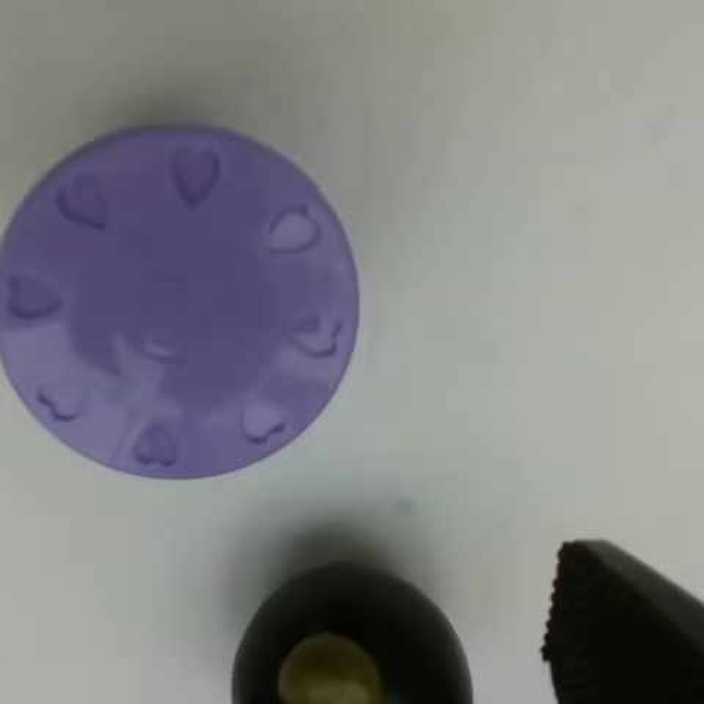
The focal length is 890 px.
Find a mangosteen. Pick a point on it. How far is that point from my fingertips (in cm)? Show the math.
Where the fingertips would meet: at (267, 572), depth ≈ 12.4 cm
Mangosteen: at (352, 651), depth ≈ 20.3 cm
Ahead = object depth − fingertip depth = 20.3 − 12.4 = 7.9 cm
Right of the fingertips ≈ 2.2 cm
Down from the fingertips ≈ 3.7 cm
Straight-line distance = √(ahead² + right² + down²) = √(7.9² + 2.2² + 3.7²) = 9.0 cm
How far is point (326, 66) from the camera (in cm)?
21.4
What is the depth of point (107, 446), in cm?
18.2
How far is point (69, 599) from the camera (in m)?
0.255
